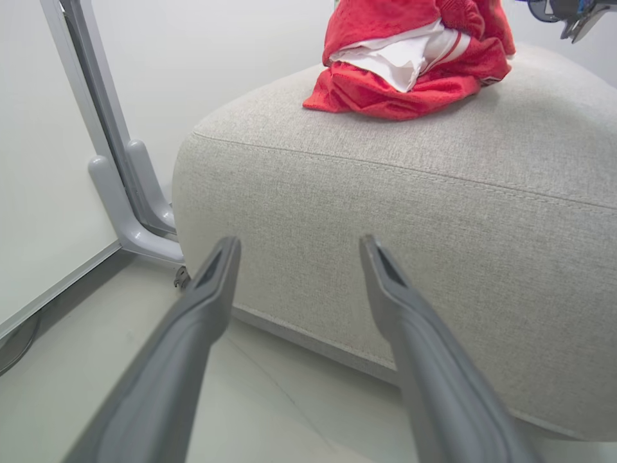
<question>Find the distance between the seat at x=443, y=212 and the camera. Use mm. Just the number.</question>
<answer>241</answer>
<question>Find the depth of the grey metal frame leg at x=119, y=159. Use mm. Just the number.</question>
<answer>575</answer>
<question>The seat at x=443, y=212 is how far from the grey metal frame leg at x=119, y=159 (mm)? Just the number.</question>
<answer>576</answer>
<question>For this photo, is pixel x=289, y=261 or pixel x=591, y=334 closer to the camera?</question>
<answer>pixel x=591, y=334</answer>
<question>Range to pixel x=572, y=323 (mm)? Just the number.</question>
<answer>226</answer>
